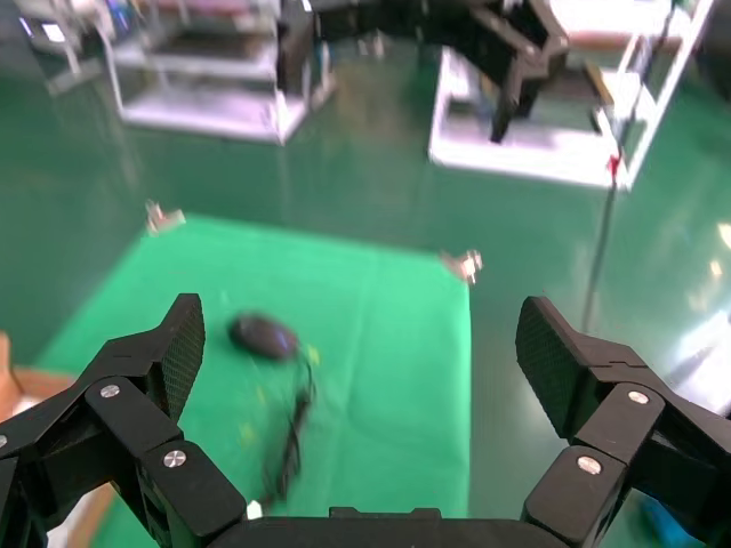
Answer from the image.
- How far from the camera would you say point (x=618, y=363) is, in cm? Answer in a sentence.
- Seen from the camera, point (x=618, y=363) lies at a depth of 12.4 cm.
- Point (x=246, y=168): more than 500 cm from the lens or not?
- No
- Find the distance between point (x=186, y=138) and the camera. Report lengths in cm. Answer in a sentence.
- Point (x=186, y=138) lies at roughly 275.9 cm from the camera.
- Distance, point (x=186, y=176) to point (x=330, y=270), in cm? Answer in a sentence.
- The direct distance between point (x=186, y=176) and point (x=330, y=270) works out to 190.3 cm.
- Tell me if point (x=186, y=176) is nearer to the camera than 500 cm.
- Yes
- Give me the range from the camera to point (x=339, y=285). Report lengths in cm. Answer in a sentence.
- The estimated depth of point (x=339, y=285) from the camera is 80.1 cm.
